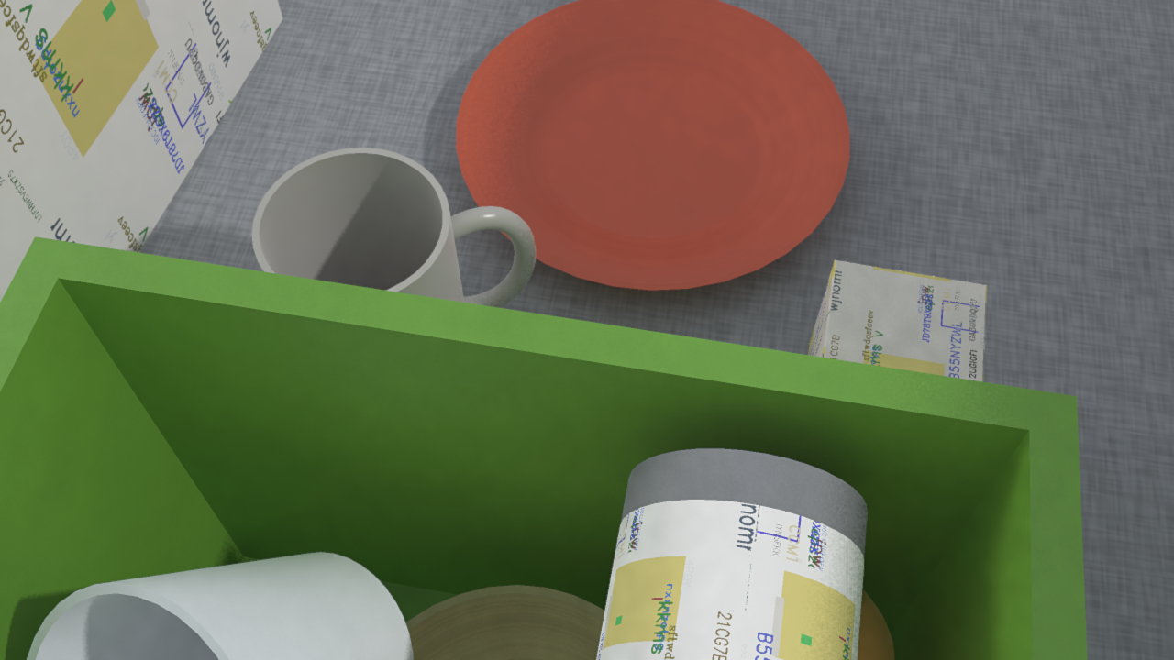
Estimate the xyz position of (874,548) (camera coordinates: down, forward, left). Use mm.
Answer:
(73, 398, -96)

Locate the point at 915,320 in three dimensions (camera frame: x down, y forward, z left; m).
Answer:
(-0.004, 0.510, -0.141)

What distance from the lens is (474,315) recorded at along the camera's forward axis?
0.34 metres

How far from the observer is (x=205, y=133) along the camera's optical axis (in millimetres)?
654

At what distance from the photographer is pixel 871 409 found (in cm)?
32.3

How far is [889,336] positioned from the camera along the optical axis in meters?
0.51

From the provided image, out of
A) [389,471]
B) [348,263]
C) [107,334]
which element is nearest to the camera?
[107,334]

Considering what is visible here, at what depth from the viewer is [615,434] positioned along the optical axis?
0.36 metres

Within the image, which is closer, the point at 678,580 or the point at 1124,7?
the point at 678,580

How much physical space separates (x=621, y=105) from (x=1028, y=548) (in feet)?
1.37

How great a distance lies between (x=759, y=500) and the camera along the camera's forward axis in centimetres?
31.3

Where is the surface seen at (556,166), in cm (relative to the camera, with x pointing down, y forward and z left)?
(-8.8, 64.4, 1.7)

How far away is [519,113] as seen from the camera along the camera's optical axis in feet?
2.15

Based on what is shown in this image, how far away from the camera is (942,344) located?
504 mm

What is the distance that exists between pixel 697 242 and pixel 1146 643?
0.28 metres

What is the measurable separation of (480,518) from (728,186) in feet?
0.89

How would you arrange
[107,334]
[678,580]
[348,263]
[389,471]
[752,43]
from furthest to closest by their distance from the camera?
[752,43]
[348,263]
[389,471]
[107,334]
[678,580]

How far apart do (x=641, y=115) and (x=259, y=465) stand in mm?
321

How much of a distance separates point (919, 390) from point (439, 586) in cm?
26.1

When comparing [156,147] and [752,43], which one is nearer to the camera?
[156,147]

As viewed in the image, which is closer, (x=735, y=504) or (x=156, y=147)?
(x=735, y=504)

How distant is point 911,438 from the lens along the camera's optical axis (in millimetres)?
332

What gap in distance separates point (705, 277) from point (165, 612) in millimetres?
309
